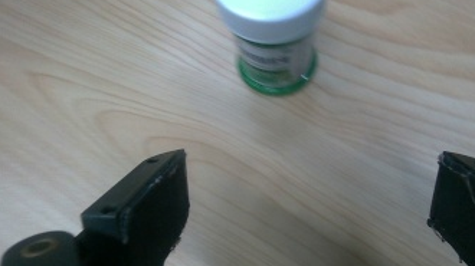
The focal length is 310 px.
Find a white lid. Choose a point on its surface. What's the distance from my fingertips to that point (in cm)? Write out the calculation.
Where the fingertips would meet: at (303, 171), depth ≈ 11.2 cm
White lid: at (271, 10), depth ≈ 10.1 cm
Forward = object depth - fingertip depth = 10.1 - 11.2 = -1.1 cm
Right of the fingertips ≈ -1.1 cm
Down from the fingertips ≈ -5.3 cm
Distance = √(forward² + right² + down²) = √((-1.1)² + (-1.1)² + (-5.3)²) = 5.5 cm
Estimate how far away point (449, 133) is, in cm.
14.3
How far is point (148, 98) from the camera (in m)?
0.15
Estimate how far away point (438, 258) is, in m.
0.13
